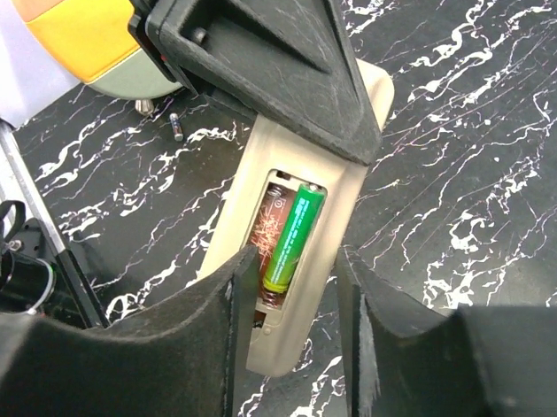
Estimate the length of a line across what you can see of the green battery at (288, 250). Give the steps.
True size ≈ 4.3 cm
Opposite edges: (272, 291), (314, 185)
Size in pixels = sqrt((314 - 272)^2 + (291 - 185)^2) = 114 px
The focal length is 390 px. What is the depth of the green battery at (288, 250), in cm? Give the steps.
Depth = focal length * true size / size in pixels = 390 * 4.3 / 114 = 14.7 cm
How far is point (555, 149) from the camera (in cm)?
39.1
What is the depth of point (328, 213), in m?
0.148
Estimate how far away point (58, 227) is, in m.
0.476
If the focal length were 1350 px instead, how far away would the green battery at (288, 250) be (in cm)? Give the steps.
Depth = focal length * true size / size in pixels = 1350 * 4.3 / 114 = 50.9 cm
